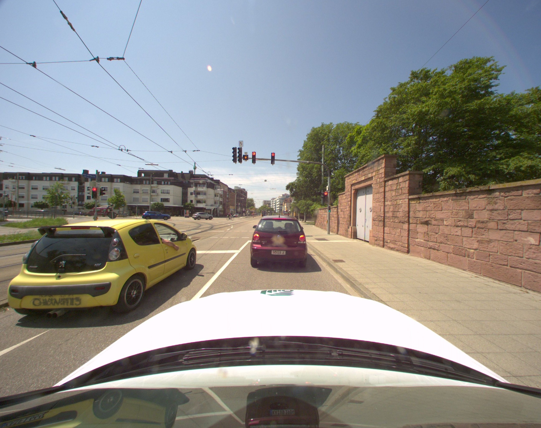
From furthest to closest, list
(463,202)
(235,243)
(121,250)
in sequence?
(235,243) > (463,202) > (121,250)

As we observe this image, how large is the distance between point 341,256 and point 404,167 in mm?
11404

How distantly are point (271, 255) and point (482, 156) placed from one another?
14576 mm

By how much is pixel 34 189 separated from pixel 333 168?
89.2 meters

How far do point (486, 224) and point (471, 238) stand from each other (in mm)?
478

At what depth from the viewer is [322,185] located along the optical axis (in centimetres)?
2382

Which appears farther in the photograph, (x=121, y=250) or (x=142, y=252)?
(x=142, y=252)

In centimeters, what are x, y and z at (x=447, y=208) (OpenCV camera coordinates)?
(464, -10, 543)

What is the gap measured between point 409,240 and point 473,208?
95.1 inches

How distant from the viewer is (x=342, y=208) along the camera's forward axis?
13.8 m

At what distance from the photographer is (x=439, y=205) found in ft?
18.7

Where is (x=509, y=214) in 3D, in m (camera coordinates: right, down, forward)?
(4.63, 0.02, 3.97)

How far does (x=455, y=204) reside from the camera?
5.15 meters

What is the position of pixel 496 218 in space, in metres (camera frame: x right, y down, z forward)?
(4.62, 0.11, 4.22)

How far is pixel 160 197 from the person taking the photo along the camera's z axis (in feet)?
215

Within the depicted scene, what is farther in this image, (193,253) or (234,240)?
(234,240)

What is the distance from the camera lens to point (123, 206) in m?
54.6

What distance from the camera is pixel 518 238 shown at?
382cm

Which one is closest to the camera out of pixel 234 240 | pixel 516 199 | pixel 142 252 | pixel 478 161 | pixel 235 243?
pixel 142 252

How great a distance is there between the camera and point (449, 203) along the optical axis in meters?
5.32

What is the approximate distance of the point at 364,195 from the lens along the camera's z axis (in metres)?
11.1

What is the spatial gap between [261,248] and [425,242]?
5032mm
